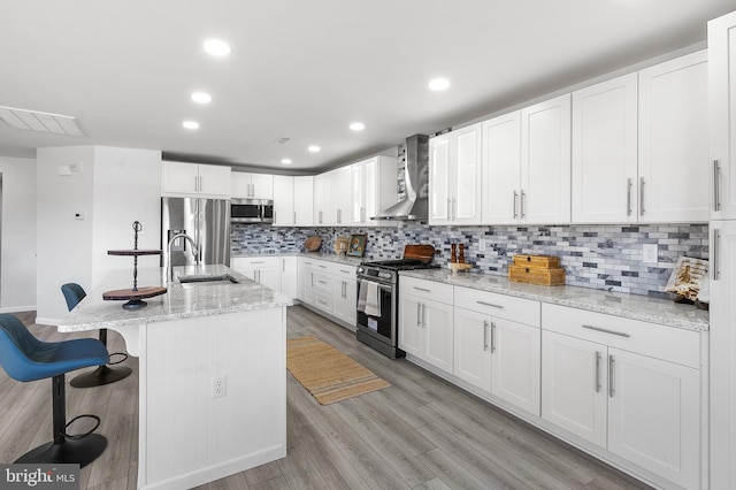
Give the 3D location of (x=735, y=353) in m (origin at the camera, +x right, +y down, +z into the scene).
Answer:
(1.58, 0.47, 1.56)

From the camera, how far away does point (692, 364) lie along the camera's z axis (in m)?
1.67

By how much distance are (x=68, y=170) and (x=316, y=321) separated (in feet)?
12.7

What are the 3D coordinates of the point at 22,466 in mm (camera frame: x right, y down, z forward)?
(-1866, 1195, 1953)

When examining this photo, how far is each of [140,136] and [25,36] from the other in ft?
7.48

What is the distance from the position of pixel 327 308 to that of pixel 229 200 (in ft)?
7.13

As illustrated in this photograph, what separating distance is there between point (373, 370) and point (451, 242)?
5.25 ft

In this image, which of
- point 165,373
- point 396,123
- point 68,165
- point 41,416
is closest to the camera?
point 165,373

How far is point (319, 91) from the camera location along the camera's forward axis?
2.92m

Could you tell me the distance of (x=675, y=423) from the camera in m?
1.73

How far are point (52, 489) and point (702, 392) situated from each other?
3165 mm

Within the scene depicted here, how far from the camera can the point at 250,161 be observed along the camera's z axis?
228 inches

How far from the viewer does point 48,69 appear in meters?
2.51

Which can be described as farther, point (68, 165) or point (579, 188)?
point (68, 165)

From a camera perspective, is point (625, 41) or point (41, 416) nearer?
point (625, 41)

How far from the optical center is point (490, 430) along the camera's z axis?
2398 mm

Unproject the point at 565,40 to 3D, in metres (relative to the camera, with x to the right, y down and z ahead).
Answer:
(1.16, -1.20, 2.12)

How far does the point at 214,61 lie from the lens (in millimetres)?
2398

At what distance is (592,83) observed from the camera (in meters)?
2.68

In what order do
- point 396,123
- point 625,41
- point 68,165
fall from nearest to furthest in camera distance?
point 625,41, point 396,123, point 68,165

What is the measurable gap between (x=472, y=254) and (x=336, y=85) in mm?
2071

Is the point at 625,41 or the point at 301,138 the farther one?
the point at 301,138

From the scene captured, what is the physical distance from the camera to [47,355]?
2078 millimetres
